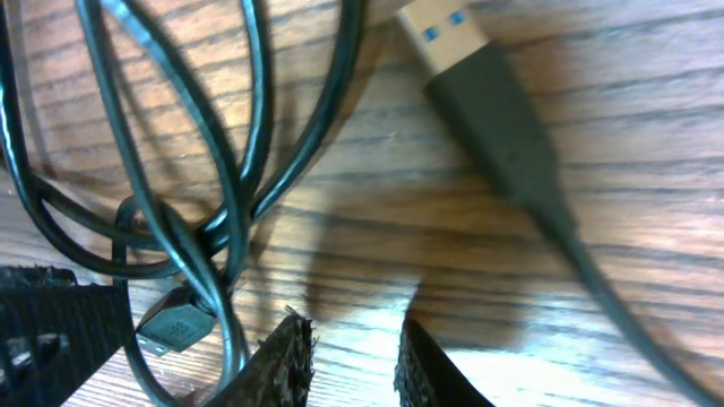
(1) Tell me how much farther the gripper must advance to line up with the plug at x=177, y=323. Use centimetres.
Solution: 1.0 cm.
(2) Side offset from my fingertips to the plug at x=177, y=323?
(A) right 5.3 cm (B) left 5.3 cm
Solution: (B) left 5.3 cm
